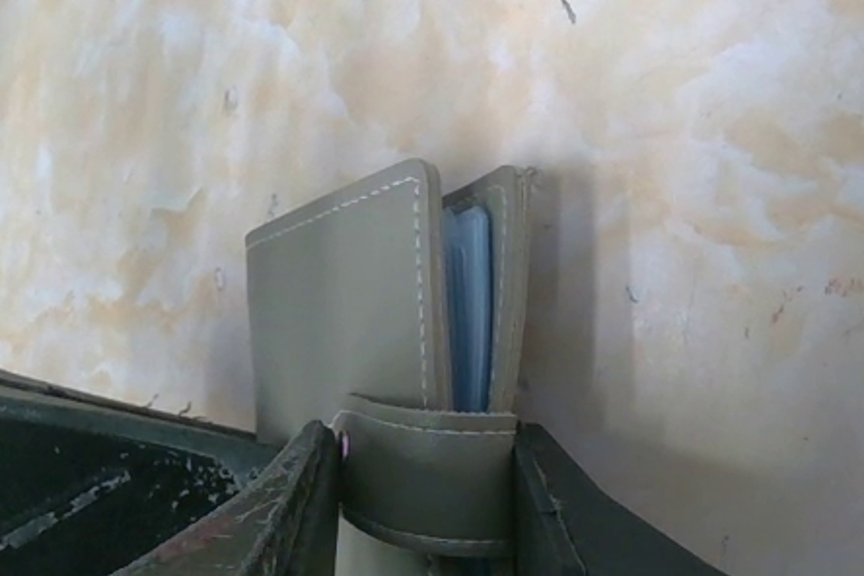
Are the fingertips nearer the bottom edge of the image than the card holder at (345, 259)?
yes

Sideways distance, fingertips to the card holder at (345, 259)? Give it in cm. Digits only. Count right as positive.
-1.7

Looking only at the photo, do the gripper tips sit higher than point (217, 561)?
yes

